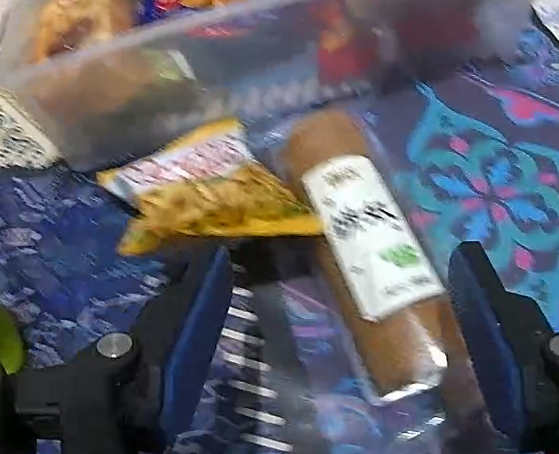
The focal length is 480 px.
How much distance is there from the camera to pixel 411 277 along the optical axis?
0.143 m

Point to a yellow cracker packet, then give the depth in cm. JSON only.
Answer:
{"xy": [216, 208], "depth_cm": 15.8}

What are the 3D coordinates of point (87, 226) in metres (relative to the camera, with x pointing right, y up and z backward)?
(-0.086, -0.003, -0.205)

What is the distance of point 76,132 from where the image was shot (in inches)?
7.91

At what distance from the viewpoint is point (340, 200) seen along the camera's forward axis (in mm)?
161

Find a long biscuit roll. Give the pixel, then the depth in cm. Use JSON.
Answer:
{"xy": [381, 251], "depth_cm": 14.9}

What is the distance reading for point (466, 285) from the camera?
0.102 metres

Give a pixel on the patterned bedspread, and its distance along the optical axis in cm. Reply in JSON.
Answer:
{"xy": [498, 172], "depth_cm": 19.5}

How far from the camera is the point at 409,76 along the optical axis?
0.229 m

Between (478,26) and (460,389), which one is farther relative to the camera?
(478,26)

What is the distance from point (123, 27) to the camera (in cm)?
20.1

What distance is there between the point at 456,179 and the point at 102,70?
153mm

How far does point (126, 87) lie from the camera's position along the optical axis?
0.607 ft

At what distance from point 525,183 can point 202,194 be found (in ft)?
0.445

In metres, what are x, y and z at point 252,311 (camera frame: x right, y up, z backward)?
(-0.010, -0.031, -0.176)

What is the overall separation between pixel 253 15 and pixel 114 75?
0.061 meters

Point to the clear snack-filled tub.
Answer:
(263, 0)

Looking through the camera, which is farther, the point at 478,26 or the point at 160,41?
the point at 478,26

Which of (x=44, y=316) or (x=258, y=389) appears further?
(x=44, y=316)

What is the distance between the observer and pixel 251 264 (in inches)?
7.28

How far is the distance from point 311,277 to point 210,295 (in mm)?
83
